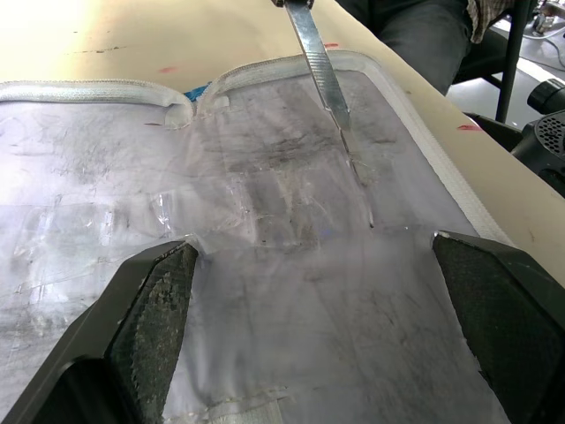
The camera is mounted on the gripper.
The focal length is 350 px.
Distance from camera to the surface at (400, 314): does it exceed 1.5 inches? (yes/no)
yes
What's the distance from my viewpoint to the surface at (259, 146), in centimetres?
12.6 centimetres
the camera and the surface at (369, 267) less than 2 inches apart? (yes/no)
no
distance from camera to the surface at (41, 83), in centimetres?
14.7 centimetres
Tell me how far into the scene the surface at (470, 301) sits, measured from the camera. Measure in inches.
3.1 inches
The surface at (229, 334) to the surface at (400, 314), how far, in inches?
1.8 inches
